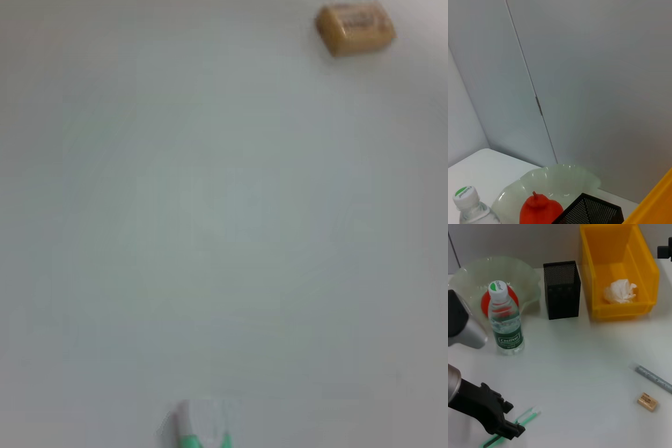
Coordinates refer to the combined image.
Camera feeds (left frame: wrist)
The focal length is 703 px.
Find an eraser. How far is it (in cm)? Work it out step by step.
Position in the image: (355, 27)
Endpoints: (318, 33), (393, 22)
Size in the image = sqrt((393 - 318)^2 + (33 - 22)^2) = 76 px
Actual size: about 3.7 cm
Depth = focal length * actual size / size in the image = 703 * 3.7 / 76 = 34.2 cm
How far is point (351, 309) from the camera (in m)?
0.271
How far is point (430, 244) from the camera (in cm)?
29.7
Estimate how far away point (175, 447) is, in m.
0.229
